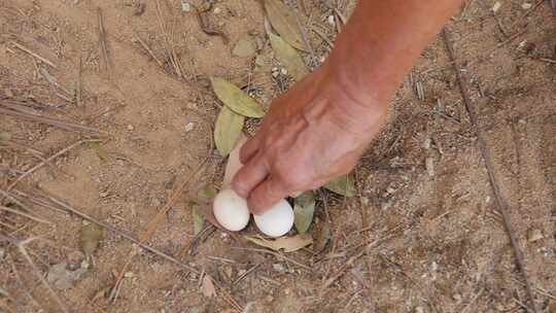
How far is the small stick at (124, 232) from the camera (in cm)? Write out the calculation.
Edge pixels: (46, 196), (202, 272)
Real size ≈ 16.7 cm
Size in pixels = sqrt((202 - 46)^2 + (272 - 196)^2) = 174 px
Focal length ≈ 890 px
Depth = focal length * real size / size in pixels = 890 * 16.7 / 174 = 85.4 cm
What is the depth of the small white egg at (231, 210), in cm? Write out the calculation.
Edge pixels: (230, 189), (230, 231)
Real size ≈ 4.0 cm
Size in pixels = 231 - 189 = 42 px
Depth = focal length * real size / size in pixels = 890 * 4.0 / 42 = 84.8 cm
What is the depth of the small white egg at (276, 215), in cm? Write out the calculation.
Edge pixels: (258, 229), (293, 210)
Real size ≈ 3.8 cm
Size in pixels = sqrt((293 - 258)^2 + (229 - 210)^2) = 40 px
Depth = focal length * real size / size in pixels = 890 * 3.8 / 40 = 84.5 cm
